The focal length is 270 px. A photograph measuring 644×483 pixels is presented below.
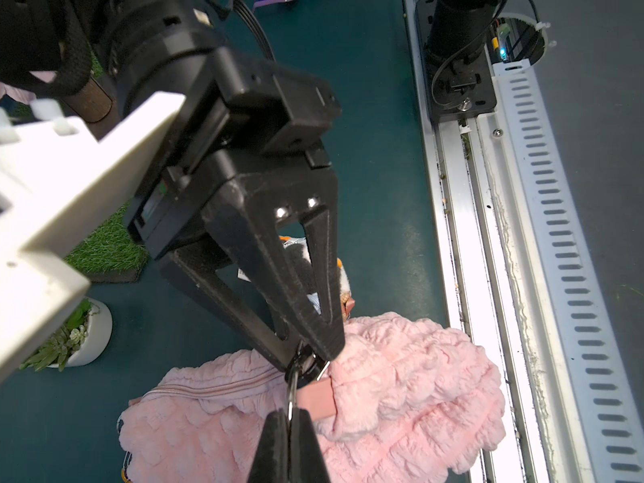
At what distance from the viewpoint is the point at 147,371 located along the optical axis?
0.926 feet

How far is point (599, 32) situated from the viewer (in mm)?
372

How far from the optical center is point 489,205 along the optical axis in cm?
31.1

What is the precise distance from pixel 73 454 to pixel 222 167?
0.383 meters

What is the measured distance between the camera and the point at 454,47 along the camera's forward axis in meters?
0.334

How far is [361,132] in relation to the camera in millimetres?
362

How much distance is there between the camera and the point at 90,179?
0.223 ft

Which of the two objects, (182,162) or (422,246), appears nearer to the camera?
(182,162)

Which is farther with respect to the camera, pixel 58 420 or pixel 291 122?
pixel 58 420

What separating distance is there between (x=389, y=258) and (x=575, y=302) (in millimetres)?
166

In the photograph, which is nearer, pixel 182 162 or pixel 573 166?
pixel 182 162

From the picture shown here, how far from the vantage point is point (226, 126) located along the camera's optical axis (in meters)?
0.090

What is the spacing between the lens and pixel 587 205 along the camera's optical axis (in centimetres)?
30.2

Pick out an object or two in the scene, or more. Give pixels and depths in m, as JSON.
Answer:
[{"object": "dark teal floor", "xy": [379, 167], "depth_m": 0.341}, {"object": "black clip", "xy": [308, 364], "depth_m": 0.134}, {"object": "bag", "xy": [392, 397], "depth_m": 0.147}]

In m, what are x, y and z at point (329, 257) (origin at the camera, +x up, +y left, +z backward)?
(-0.008, -0.003, -0.138)

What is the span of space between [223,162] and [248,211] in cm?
1.8

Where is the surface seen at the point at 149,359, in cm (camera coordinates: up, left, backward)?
(-12.8, 20.1, -28.6)

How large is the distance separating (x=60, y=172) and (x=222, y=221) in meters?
0.046
